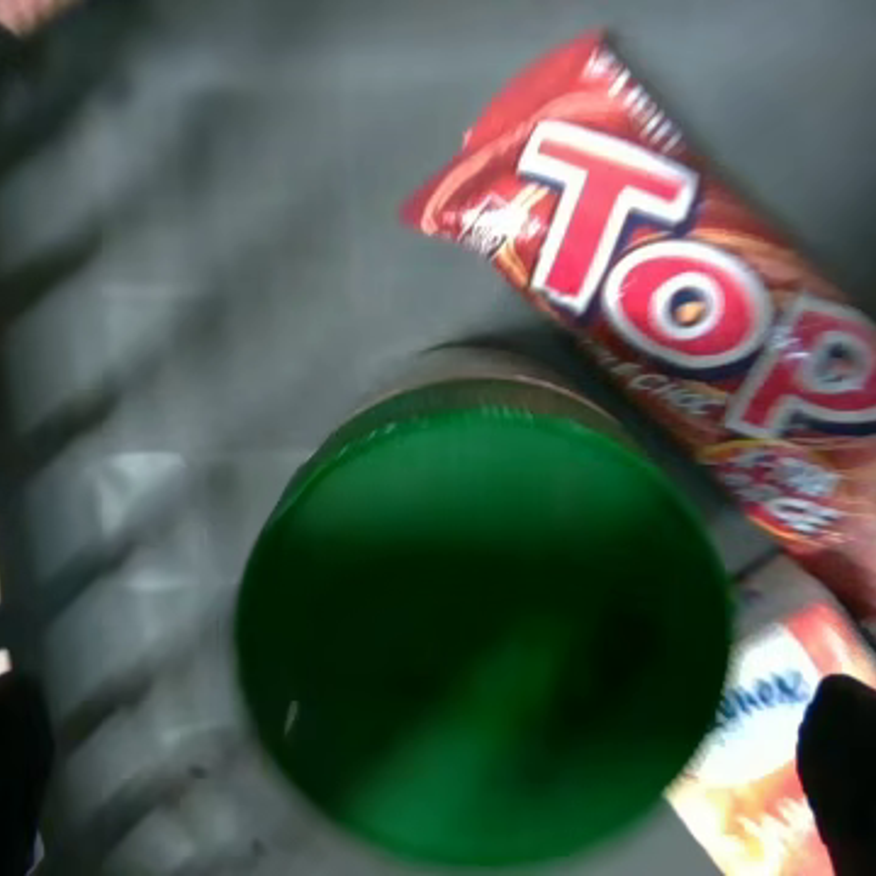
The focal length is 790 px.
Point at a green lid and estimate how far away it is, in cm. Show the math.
Position in the image: (487, 609)
Edges: (287, 489), (677, 773)
Size in pixels = sqrt((677 - 287)^2 + (773 - 489)^2) = 482 px
Physical size: about 6.1 cm
Depth = focal length * physical size / size in pixels = 790 * 6.1 / 482 = 10.0 cm
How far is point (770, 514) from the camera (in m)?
0.171
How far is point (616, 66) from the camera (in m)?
0.154
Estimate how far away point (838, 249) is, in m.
0.168
